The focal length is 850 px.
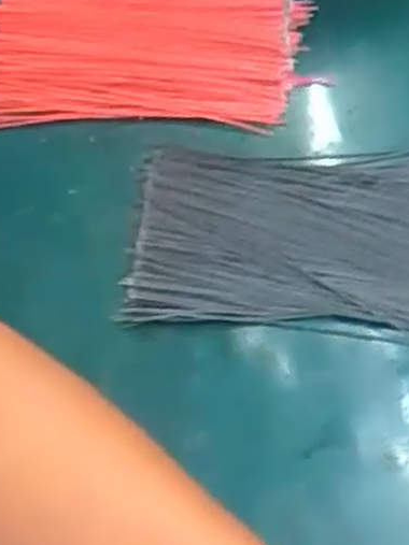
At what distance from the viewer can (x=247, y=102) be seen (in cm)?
49.8

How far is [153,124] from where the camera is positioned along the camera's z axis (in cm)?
49.7

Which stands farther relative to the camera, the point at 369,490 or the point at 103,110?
the point at 103,110

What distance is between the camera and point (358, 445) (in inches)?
15.90

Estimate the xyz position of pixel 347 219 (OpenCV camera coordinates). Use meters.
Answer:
(0.076, -0.028, 0.443)

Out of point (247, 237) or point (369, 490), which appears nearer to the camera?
point (369, 490)

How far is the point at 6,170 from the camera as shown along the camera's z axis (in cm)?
48.6

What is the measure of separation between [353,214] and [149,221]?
10.8 centimetres

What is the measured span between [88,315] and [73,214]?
63 millimetres

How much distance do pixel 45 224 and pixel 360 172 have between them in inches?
6.90

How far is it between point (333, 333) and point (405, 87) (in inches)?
7.92

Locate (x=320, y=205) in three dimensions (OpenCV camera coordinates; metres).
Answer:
(0.062, -0.036, 0.447)

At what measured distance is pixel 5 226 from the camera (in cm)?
47.4

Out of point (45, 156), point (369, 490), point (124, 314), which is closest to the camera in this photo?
point (369, 490)

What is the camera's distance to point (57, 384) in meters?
0.31

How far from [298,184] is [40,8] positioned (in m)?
0.20

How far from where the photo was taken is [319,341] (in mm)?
429

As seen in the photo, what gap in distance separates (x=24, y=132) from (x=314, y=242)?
0.603 feet

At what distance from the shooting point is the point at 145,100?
0.50m

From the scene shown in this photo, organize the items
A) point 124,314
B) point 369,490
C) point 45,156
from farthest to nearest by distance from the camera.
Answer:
point 45,156 → point 124,314 → point 369,490

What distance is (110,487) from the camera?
0.957 ft

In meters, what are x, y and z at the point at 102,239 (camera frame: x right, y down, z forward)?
(-0.054, -0.018, 0.461)

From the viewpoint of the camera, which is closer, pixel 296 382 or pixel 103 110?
pixel 296 382
